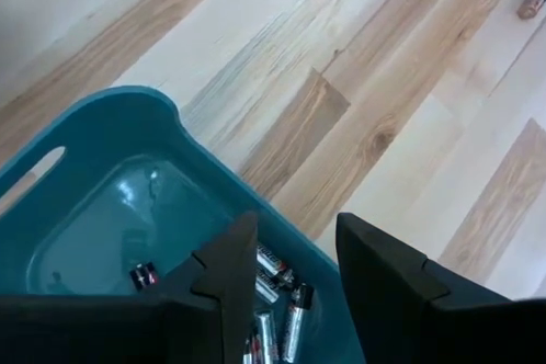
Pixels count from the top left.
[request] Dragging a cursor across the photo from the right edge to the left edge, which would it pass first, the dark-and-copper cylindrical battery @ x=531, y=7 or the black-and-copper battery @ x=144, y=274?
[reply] the dark-and-copper cylindrical battery
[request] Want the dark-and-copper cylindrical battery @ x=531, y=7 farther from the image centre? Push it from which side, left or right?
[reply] left
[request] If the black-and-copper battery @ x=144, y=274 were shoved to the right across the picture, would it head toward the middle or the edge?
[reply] the middle
